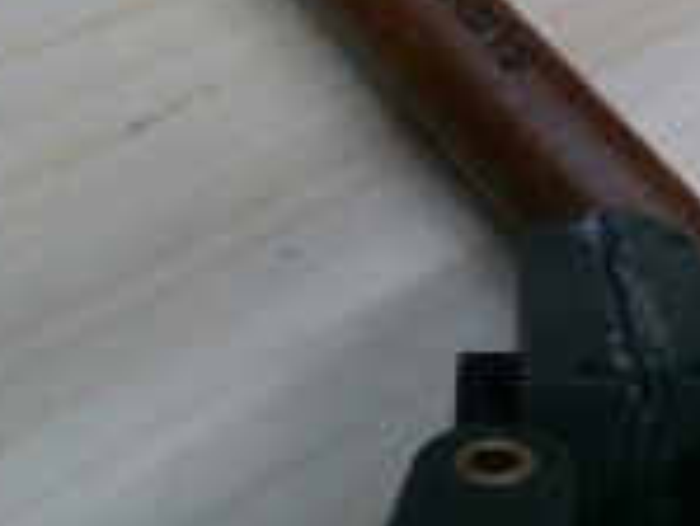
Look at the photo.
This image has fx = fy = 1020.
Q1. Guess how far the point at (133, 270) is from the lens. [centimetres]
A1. The point at (133, 270) sits about 12.6 cm away.

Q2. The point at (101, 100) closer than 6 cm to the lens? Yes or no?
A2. no

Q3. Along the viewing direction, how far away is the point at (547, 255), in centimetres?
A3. Close to 9.0 cm.

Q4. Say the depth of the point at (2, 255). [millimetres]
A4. 128 mm or so.

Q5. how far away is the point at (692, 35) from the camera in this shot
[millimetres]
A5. 138 mm, roughly.

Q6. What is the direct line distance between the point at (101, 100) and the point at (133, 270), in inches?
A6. Around 1.0 in.

